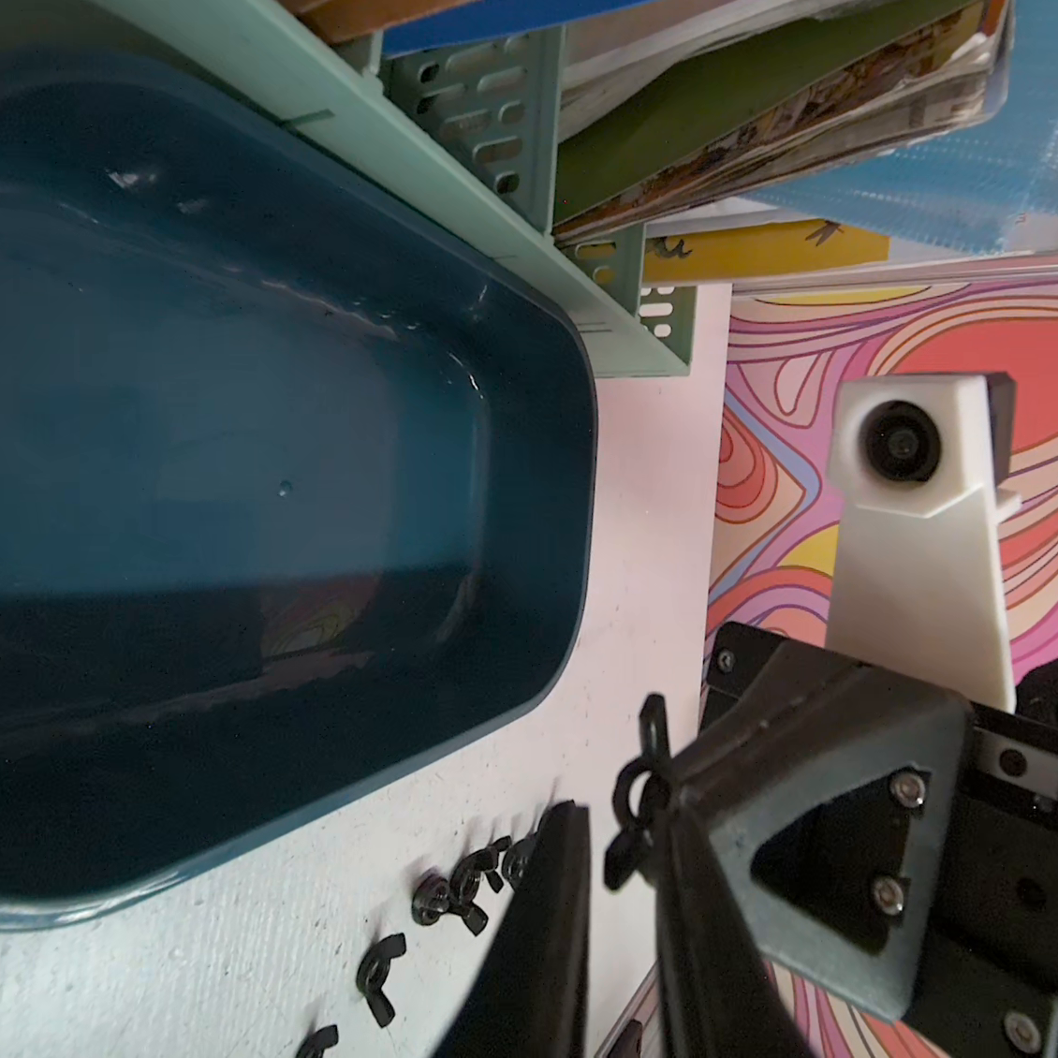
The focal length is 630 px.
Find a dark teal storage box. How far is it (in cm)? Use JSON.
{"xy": [191, 475], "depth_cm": 19.5}
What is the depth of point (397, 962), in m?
0.295
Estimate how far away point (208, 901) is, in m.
0.211
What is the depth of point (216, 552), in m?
0.203
